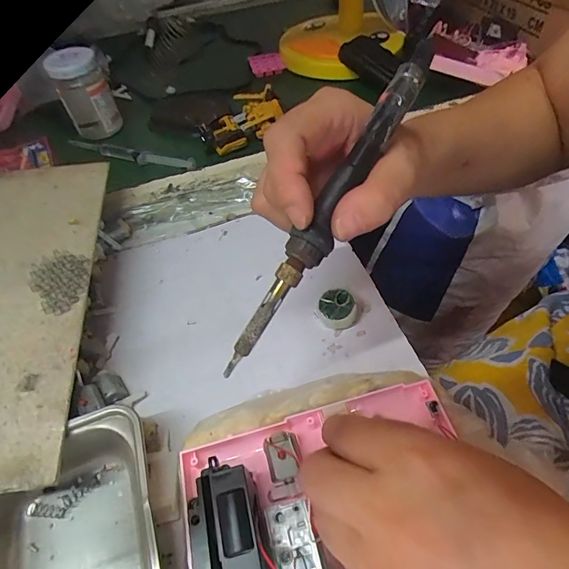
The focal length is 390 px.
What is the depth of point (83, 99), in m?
0.480
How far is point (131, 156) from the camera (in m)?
0.485
